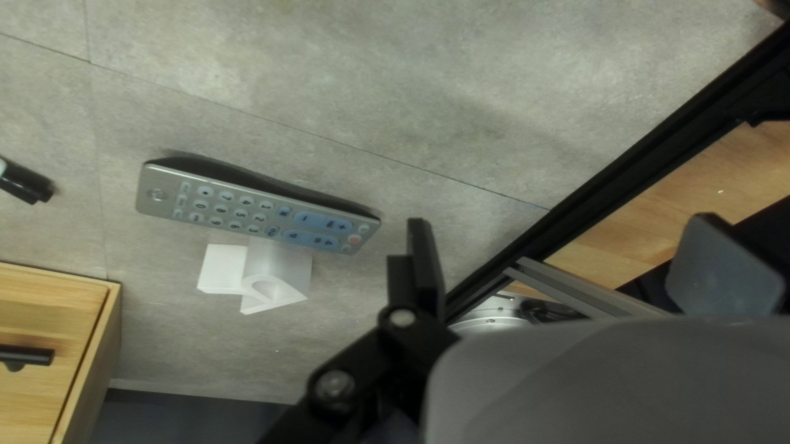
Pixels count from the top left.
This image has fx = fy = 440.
Question: Compute the depth of the drawer in camera coordinates. I need it in inches.
Answer: roughly 14.5 inches

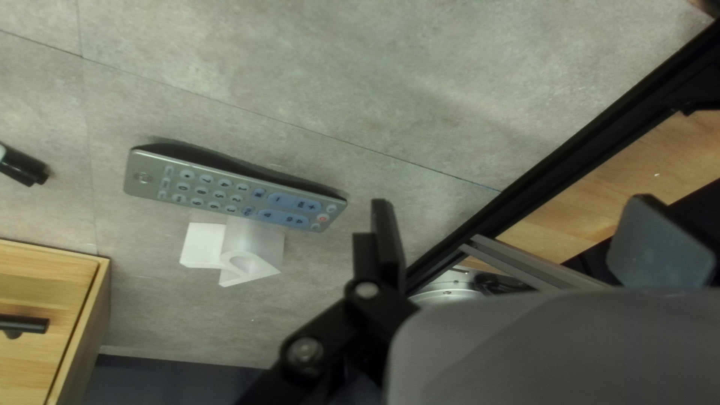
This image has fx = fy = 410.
Question: Compute the depth of the remote in camera coordinates. I need it in inches.
Answer: roughly 10.4 inches

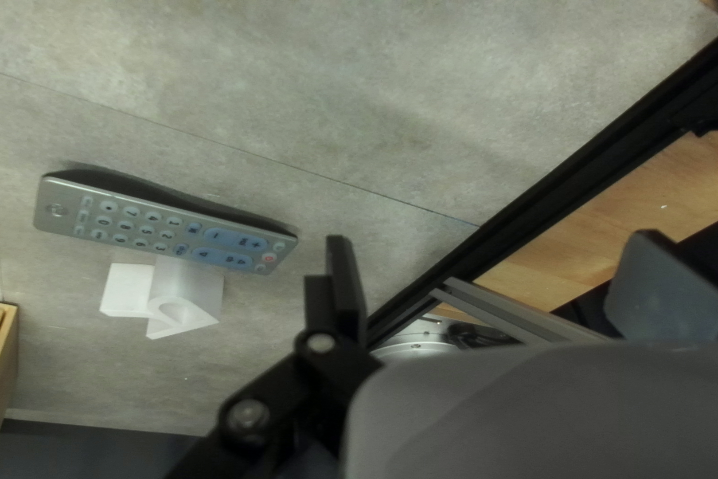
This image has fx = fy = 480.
Question: Compute the depth of the remote in camera coordinates. I need it in inches.
Answer: roughly 10.4 inches

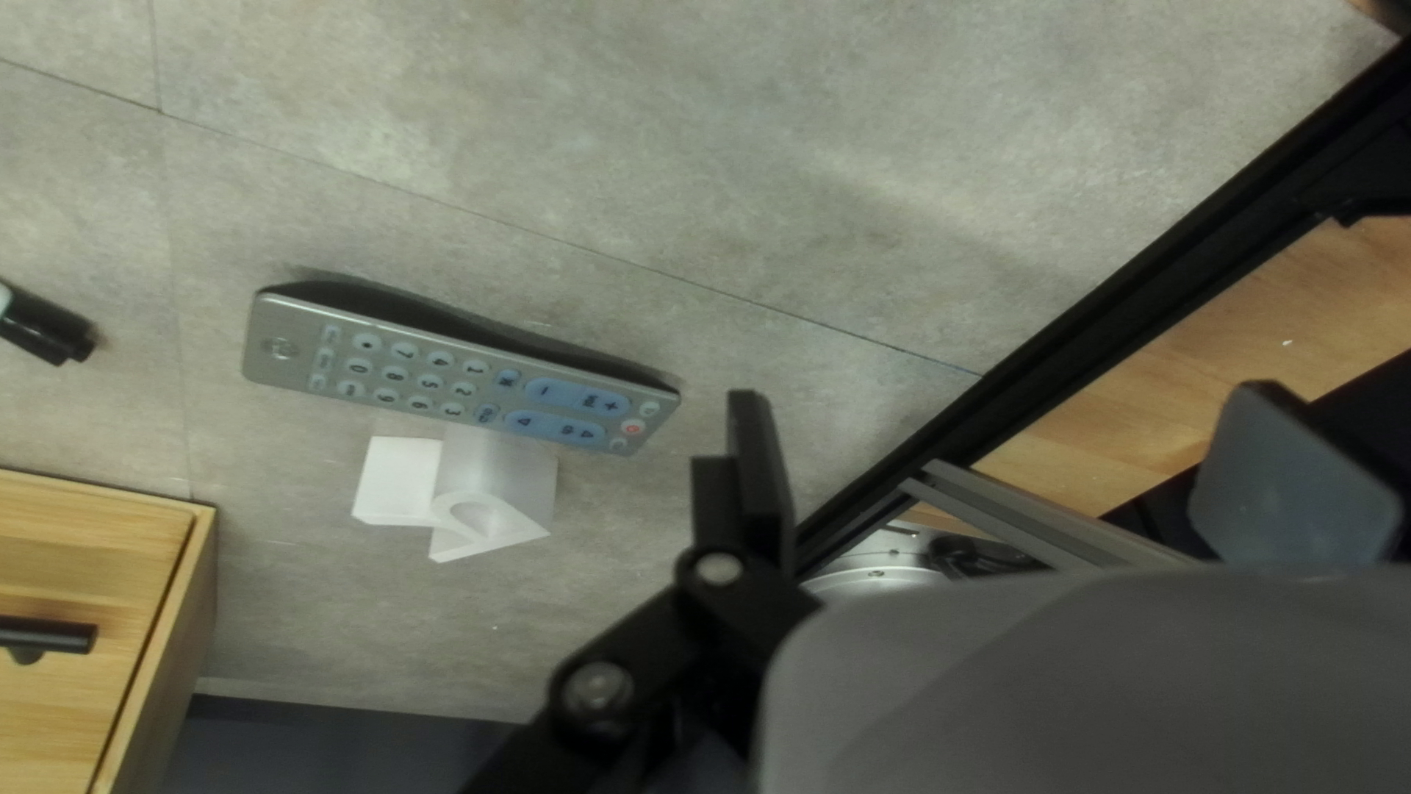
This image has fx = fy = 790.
Question: Compute the depth of the remote in camera coordinates. I need it in inches.
Answer: roughly 10.4 inches

